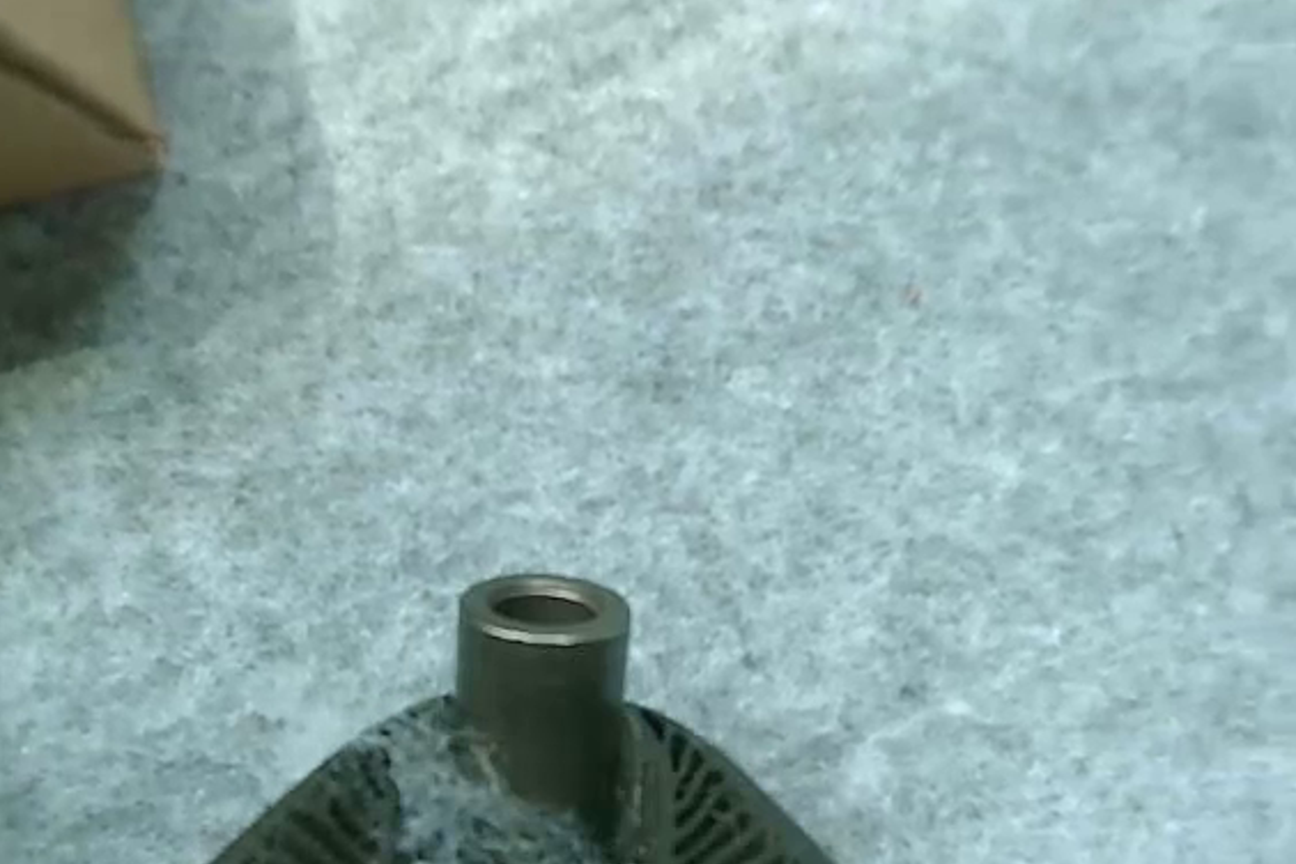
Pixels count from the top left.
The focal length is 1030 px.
> Along the viewing direction, how far away is the dark sleeve located at (543, 649) (centimeters)?
10.2 centimetres.
> In the real world, how long is the dark sleeve located at (543, 649) (centimeters)?
2.5 centimetres.
> Measure the width of the dark sleeve located at (543, 649) from the image. Give it in centimeters.
1.7 centimetres.
